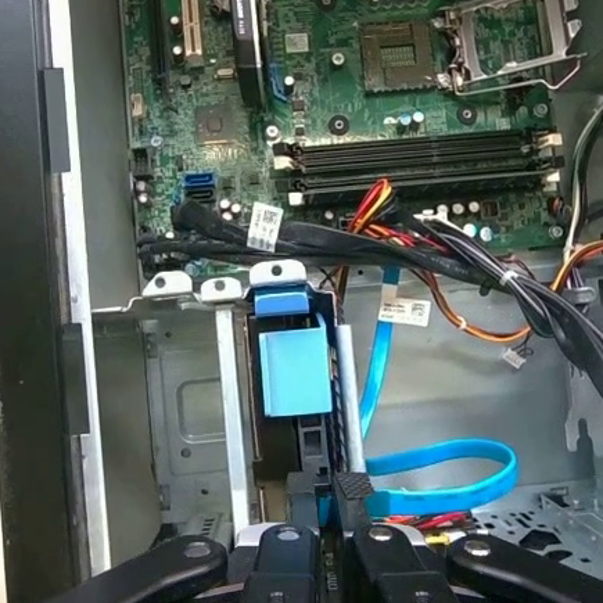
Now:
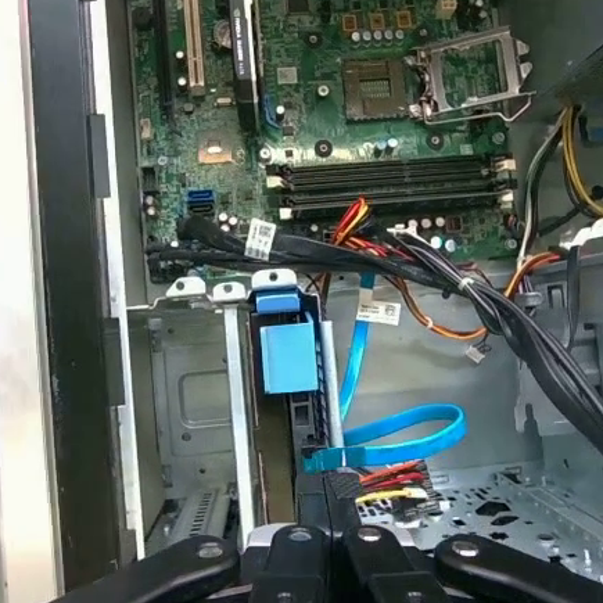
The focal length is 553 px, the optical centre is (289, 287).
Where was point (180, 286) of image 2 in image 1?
[160, 283]
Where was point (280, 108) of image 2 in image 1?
[289, 79]
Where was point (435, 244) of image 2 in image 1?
[470, 232]
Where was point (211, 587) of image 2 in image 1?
on the gripper
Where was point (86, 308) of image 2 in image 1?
[38, 312]
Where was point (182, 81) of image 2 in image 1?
[177, 50]
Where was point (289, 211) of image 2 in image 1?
[299, 196]
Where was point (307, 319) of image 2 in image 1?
[318, 323]
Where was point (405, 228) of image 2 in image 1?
[434, 214]
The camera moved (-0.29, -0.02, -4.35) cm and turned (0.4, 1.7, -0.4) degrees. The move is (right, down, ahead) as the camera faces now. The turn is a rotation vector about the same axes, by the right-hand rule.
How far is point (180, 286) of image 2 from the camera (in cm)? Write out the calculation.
In image 1: (160, 283)
Lens distortion: small
With the camera's turn undone = (160, 283) rotated by (-0.4, -1.7, 0.4) degrees = (143, 286)
Disparity in x = 143 - 180 = -37 px
Pixels from centre = 143 - 289 = -146 px
Depth = (focal length * move right - pixels from centre * move ahead) / disparity = (553 * (-0.29) - (-146) * (-4.35)) / (-37) = (-160.37 - 635.1) / (-37) = -795.47 / (-37) = 21.5 cm
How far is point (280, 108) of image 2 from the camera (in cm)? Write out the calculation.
In image 1: (289, 79)
Lens distortion: small
With the camera's turn undone = (289, 79) rotated by (-0.4, -1.7, 0.4) degrees = (274, 83)
Disparity in y = 83 - 108 = -25 px
Pixels from centre = 83 - 287 = -204 px
Depth = (focal length * move down - pixels from centre * move ahead) / disparity = (553 * (-0.02) - (-204) * (-4.35)) / (-25) = (-11.06 - 887.4) / (-25) = -898.46 / (-25) = 35.9 cm
